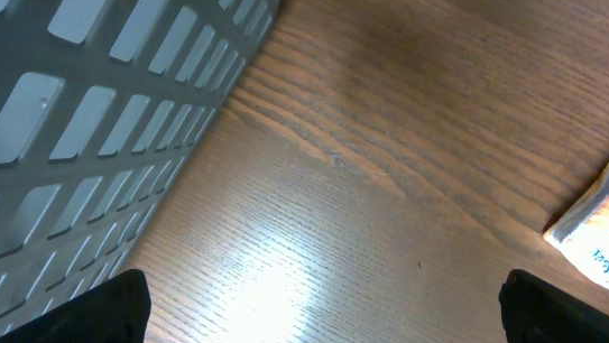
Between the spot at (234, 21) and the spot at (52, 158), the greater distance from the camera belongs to the spot at (234, 21).
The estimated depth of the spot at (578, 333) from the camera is 6.3 centimetres.
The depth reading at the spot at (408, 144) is 26.6 centimetres.
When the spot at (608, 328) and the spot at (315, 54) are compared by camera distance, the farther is the spot at (315, 54).
